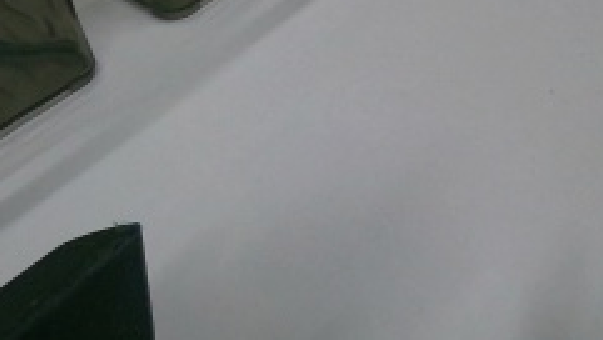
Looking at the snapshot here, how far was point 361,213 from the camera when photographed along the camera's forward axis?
15.3 cm

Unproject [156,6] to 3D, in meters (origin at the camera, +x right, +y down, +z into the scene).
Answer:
(-0.053, -0.060, 0.214)

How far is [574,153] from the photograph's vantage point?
0.16m

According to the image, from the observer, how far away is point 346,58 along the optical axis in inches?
7.82

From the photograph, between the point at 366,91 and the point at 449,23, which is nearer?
the point at 366,91

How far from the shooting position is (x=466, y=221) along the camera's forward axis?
0.15m

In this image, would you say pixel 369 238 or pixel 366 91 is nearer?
pixel 369 238

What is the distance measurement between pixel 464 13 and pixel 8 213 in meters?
0.17

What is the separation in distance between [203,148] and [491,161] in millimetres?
89

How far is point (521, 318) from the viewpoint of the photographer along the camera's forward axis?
0.424 ft

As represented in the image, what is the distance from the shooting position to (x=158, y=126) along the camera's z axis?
0.592ft

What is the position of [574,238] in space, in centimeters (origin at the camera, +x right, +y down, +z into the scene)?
(7.6, 1.9, 14.3)

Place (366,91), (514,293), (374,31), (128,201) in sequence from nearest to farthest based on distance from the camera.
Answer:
(514,293) → (128,201) → (366,91) → (374,31)

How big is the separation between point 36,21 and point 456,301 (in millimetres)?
144

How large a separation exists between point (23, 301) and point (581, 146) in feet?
0.52

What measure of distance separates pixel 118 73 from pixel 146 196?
0.188ft

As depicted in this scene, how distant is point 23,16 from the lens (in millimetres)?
167

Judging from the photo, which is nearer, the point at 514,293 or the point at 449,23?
the point at 514,293

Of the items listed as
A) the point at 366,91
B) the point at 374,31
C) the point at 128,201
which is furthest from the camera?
the point at 374,31

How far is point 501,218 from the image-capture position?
0.490 feet

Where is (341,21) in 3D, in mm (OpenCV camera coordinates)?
(16, -57, 214)

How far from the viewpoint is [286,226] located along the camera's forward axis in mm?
152

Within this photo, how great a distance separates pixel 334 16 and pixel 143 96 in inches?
3.09
